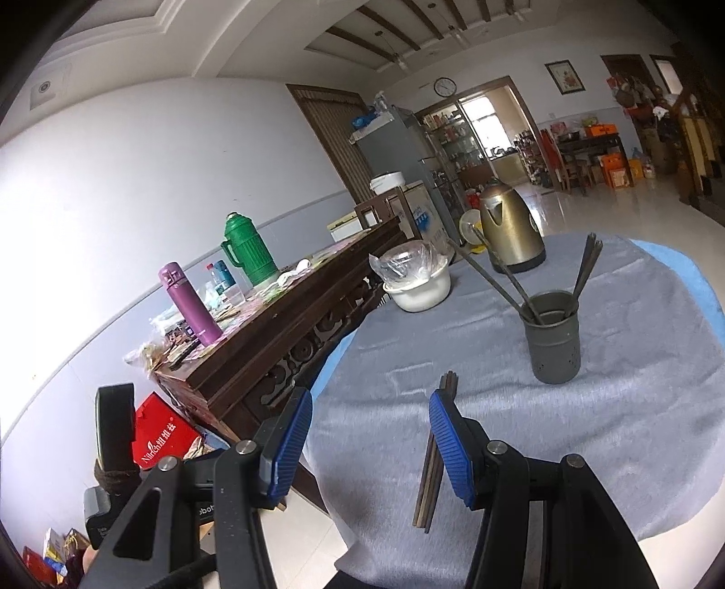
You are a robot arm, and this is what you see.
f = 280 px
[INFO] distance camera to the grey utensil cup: 0.269 metres
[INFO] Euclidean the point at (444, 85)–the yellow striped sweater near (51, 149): not in this picture
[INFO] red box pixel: (158, 439)
